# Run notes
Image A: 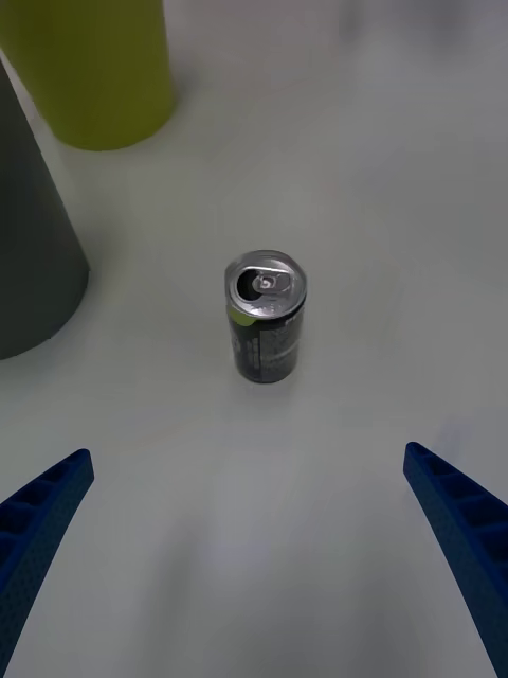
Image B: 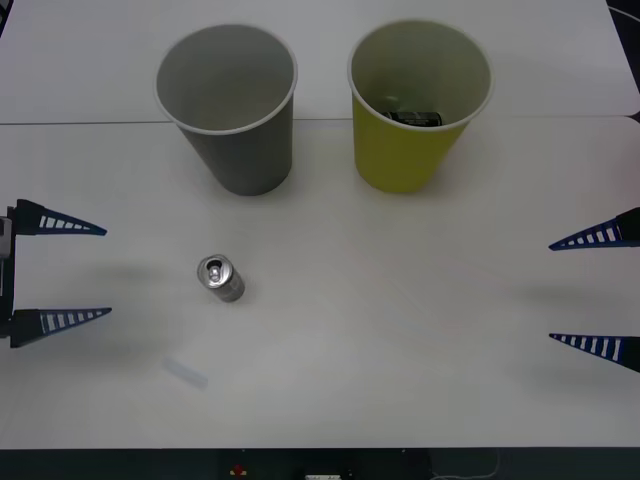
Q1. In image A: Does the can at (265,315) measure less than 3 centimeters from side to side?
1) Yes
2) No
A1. 2) No

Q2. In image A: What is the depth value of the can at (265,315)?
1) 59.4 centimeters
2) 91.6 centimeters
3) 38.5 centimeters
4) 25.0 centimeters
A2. 4) 25.0 centimeters

